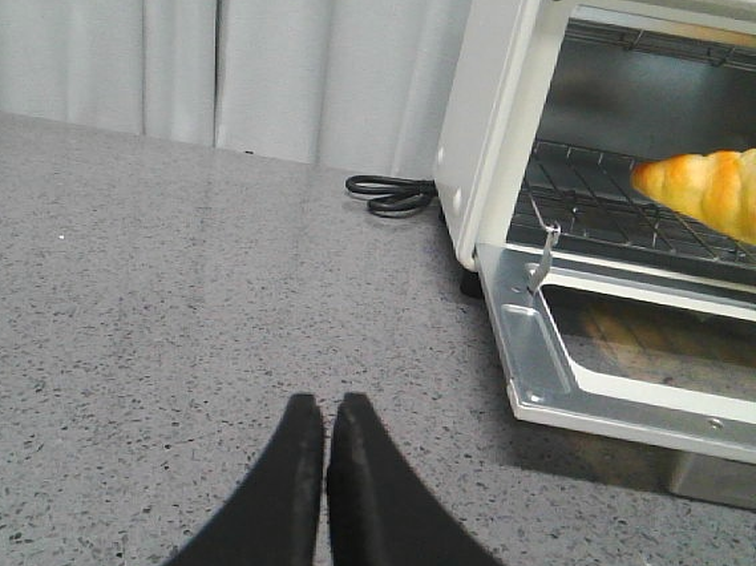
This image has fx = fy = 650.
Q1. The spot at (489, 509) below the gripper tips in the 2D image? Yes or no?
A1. Yes.

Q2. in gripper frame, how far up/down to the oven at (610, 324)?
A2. Move 11.5 cm down.

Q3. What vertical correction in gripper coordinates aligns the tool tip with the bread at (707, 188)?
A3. It's 2.4 cm down.

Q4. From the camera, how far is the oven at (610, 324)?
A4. Somewhere near 41.6 cm.

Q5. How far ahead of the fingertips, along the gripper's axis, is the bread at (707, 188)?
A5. About 26.4 cm along the axis.

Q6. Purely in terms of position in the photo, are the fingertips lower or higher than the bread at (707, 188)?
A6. The fingertips are lower in the photo.

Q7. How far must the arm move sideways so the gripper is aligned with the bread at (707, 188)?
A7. Close to 21.7 cm to the right.

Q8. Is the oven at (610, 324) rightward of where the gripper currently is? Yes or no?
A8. Yes.

